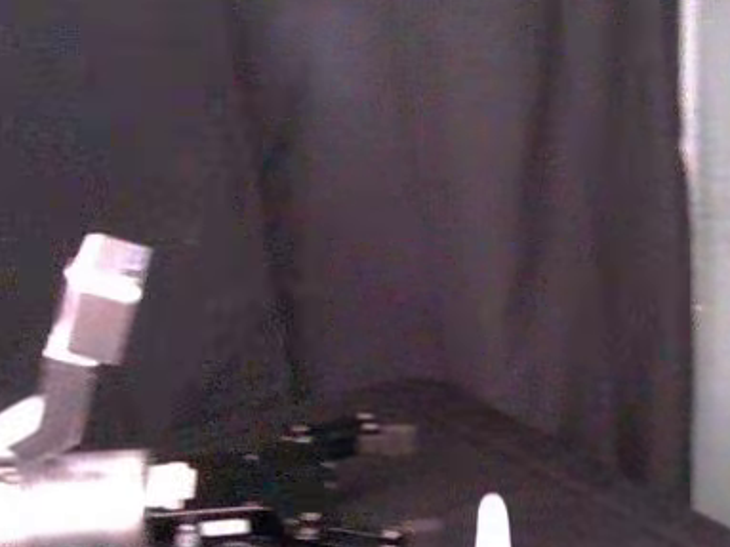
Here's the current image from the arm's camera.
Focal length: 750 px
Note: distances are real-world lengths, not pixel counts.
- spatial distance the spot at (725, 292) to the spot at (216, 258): 58 cm
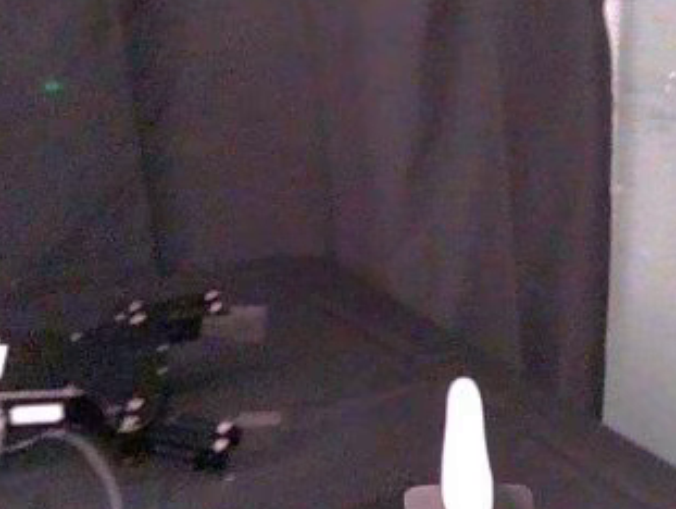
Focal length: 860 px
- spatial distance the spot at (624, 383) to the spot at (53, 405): 73 cm
